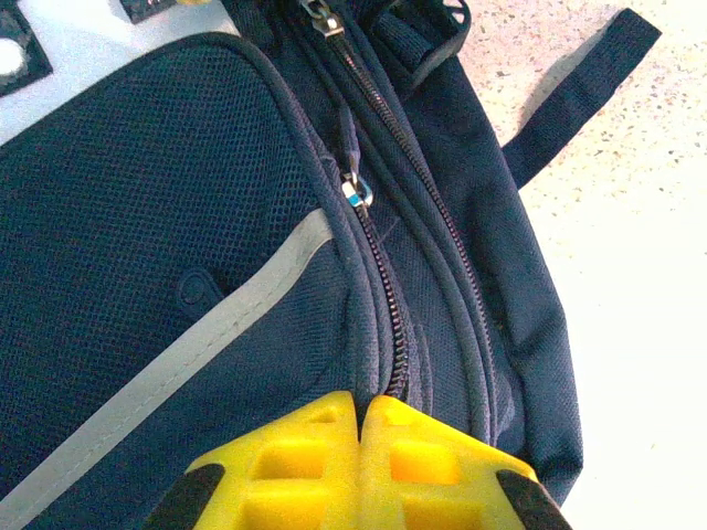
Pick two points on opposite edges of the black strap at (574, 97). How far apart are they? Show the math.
Actual size ~ 2.5 cm
Edges: (559, 84), (595, 114)
Apparent size = sqrt((595 - 559)**2 + (114 - 84)**2) = 47 px
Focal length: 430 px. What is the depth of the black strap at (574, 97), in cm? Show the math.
Depth = focal length * actual size / apparent size = 430 * 2.5 / 47 = 22.9 cm
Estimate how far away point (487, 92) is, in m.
0.236
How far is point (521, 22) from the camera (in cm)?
23.9
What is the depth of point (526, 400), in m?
0.214
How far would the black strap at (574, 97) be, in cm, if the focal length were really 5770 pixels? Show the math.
Depth = focal length * actual size / apparent size = 5770 * 2.5 / 47 = 306.9 cm
